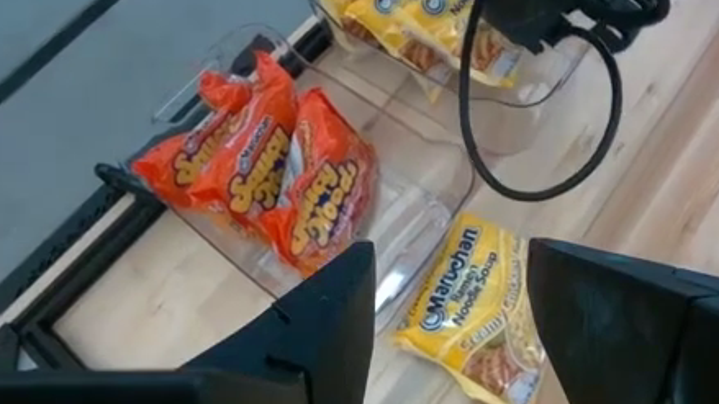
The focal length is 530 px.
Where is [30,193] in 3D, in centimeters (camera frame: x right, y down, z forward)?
(-93.9, -2.6, 158.7)

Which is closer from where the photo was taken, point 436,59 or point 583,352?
point 583,352

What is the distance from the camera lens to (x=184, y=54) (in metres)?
1.703

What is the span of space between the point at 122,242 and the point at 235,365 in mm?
492

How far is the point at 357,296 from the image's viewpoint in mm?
86

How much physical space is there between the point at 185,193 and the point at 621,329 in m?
0.402

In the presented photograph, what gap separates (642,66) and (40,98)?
5.830 ft

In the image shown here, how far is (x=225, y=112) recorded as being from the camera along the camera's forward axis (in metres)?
0.437

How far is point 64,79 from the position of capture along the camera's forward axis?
173.5 centimetres

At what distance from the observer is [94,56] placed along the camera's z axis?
1753mm

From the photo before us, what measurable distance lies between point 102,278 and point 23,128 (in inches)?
57.05

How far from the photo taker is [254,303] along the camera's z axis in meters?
0.475

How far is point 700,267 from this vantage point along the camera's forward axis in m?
0.427

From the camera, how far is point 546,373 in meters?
0.417

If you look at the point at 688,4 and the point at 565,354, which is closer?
the point at 565,354

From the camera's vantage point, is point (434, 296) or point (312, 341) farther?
point (434, 296)

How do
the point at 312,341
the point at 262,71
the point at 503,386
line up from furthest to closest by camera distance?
the point at 262,71 > the point at 503,386 > the point at 312,341

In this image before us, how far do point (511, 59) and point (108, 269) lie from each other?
0.410 m

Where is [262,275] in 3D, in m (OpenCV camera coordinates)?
(-0.084, 0.064, 0.480)

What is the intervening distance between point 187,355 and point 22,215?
136.2cm

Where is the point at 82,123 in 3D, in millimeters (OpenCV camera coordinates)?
(-835, -241, 1658)

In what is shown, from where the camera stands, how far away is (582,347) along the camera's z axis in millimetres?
78

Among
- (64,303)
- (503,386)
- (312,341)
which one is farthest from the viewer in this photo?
(64,303)
